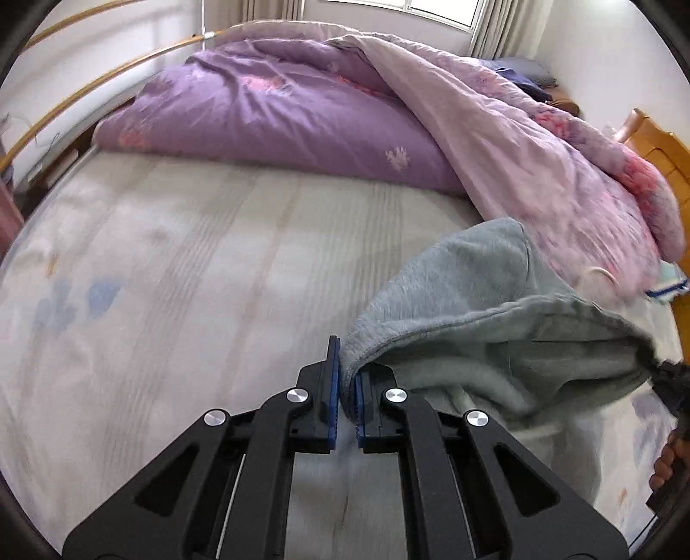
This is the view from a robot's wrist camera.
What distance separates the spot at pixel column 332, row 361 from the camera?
10 centimeters
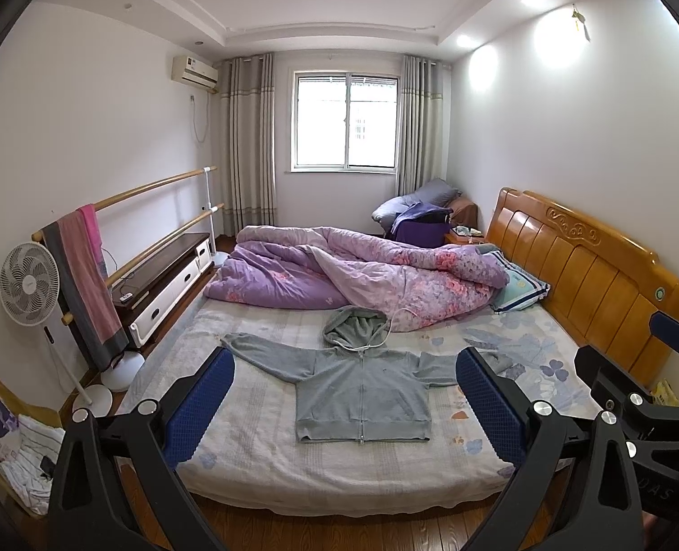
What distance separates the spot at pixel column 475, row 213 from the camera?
257 centimeters
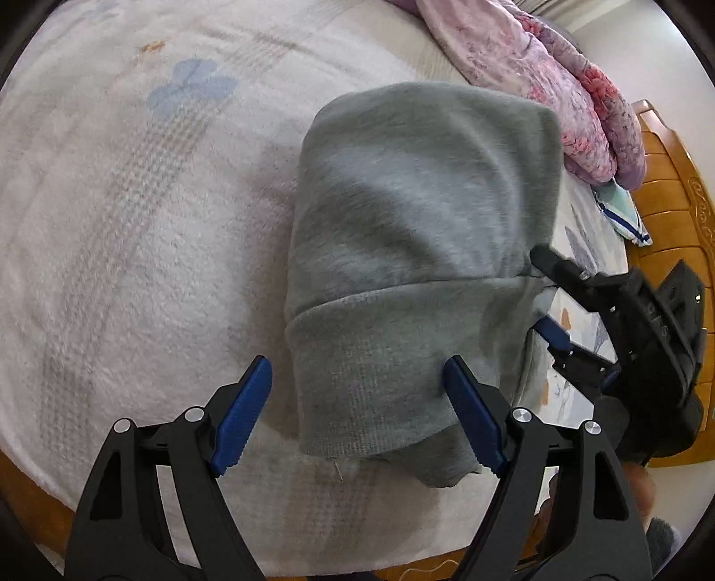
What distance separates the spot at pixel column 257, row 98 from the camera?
18 centimeters
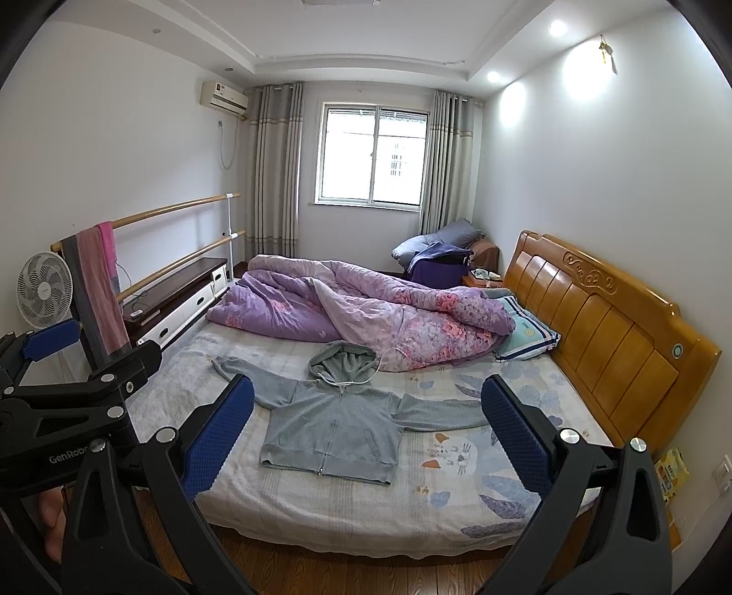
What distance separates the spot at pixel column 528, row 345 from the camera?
130 centimeters
